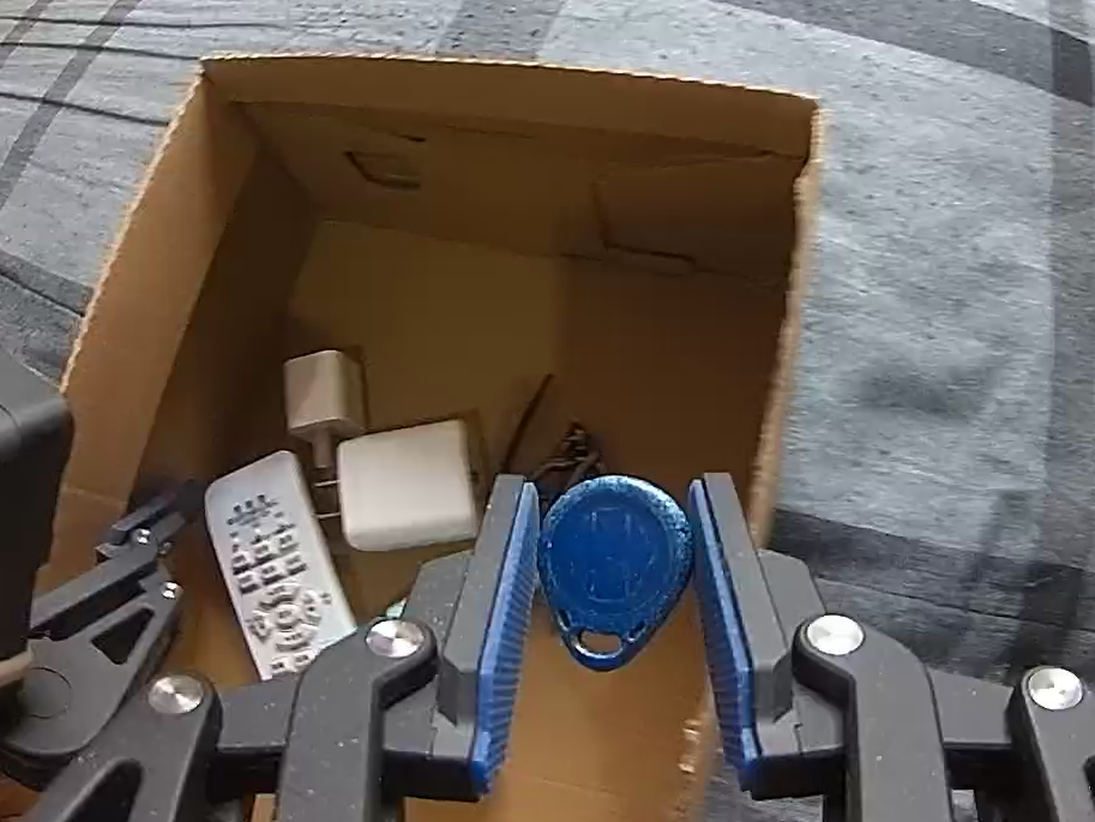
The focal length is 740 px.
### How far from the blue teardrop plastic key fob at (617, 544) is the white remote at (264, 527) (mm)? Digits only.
196

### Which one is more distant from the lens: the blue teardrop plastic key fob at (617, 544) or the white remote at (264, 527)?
white remote

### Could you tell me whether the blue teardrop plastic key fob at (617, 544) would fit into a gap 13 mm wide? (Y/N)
N.

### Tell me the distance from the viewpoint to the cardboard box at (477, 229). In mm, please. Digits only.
299

